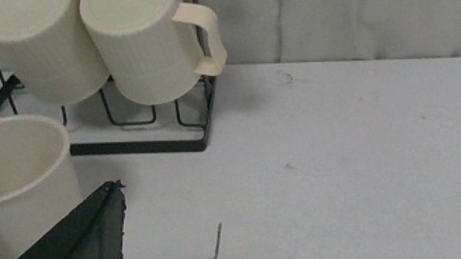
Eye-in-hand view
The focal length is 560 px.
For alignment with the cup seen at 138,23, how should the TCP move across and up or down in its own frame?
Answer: Left by 11.6 centimetres, then down by 11.2 centimetres.
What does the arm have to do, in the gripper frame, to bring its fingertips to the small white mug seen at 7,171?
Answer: Left by 21.7 centimetres, then down by 21.3 centimetres, then forward by 24.4 centimetres.
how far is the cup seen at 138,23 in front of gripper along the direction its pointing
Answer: Around 29.1 centimetres.
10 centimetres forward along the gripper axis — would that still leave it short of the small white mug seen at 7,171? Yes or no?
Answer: Yes.
